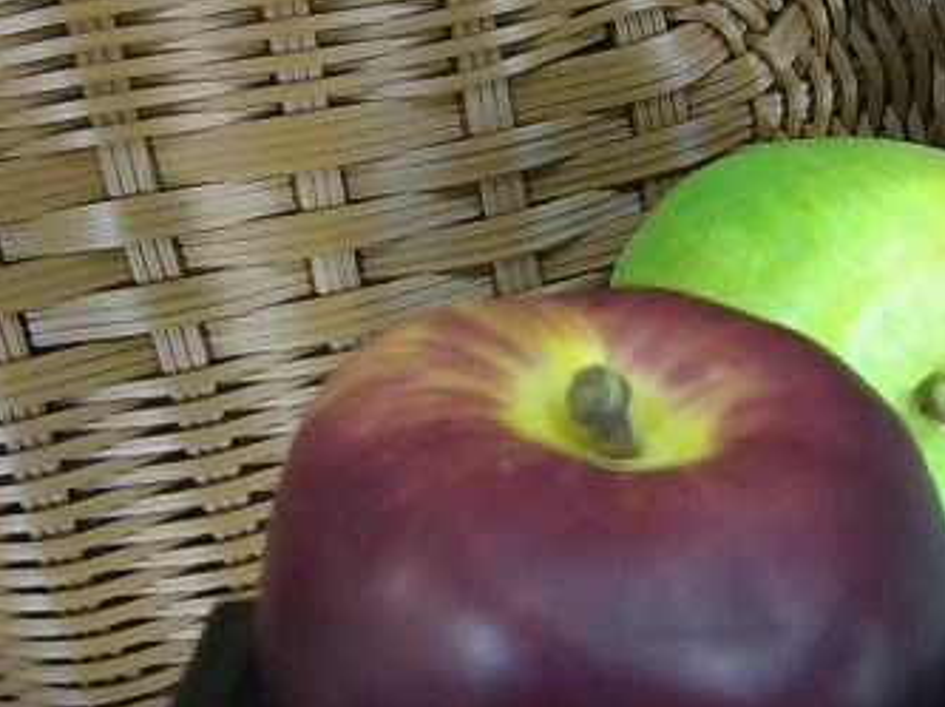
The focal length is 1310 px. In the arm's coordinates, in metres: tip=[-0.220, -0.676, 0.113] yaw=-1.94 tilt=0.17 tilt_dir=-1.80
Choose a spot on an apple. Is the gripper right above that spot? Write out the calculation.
Apple: at (605, 583)
Going straight down, the gripper lands at: (602, 654)
Gap right in the picture: about -0.008 m
Gap up in the picture: about 0.025 m
Picture right, in the arm's axes = (cos(yaw), sin(yaw)) = (cos(-1.94), sin(-1.94)) = (-0.361, -0.933)
Picture up, in the arm's axes = (-sin(yaw), cos(yaw)) = (0.933, -0.361)
Move = gap right * picture right + gap up * picture up = -0.008 * (-0.361, -0.933) + 0.025 * (0.933, -0.361) = (0.026, -0.002) m
Goal = tip + move = (-0.220, -0.676) + (0.026, -0.002) = (-0.194, -0.678) m
Distance to move = sqrt(0.026^2 + (-0.002)^2) = 0.026 m
Lined up (within 0.02 m)? 0.026 >= 0.02, so no
